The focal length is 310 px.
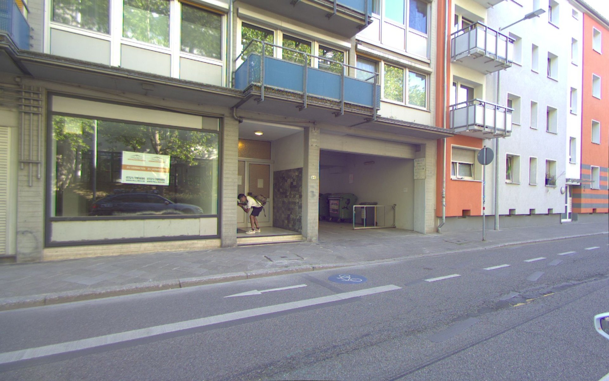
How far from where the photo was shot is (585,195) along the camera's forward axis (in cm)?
1930

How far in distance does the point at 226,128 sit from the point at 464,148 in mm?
10388

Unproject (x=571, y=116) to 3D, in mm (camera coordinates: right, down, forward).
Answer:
(15572, -4321, 18406)

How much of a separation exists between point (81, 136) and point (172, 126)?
18.9 ft

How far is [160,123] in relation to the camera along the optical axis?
7.47 metres

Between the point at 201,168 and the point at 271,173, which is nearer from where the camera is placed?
the point at 201,168

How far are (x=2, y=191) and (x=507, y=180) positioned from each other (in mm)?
17724

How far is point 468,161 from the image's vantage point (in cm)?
1387

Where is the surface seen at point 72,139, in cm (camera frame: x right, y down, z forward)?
(-806, -177, 1075)

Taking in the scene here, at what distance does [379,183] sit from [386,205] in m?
1.04

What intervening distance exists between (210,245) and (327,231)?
427 cm

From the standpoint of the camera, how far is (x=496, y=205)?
14.4 m

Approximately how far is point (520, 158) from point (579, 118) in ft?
23.5

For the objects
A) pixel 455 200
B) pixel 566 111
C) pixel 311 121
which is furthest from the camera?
pixel 566 111

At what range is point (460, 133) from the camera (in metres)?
12.9

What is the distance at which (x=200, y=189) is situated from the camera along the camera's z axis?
9737 millimetres

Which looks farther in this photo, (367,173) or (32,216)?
(367,173)

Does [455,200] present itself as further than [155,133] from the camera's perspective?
Yes

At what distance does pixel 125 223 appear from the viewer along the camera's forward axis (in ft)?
23.5

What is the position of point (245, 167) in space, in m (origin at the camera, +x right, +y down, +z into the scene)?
(-2.15, -0.87, 11.03)

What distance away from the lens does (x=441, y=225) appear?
1266 cm

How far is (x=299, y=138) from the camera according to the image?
9742 millimetres

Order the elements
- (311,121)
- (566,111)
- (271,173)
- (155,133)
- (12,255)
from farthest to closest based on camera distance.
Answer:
(566,111), (271,173), (311,121), (155,133), (12,255)
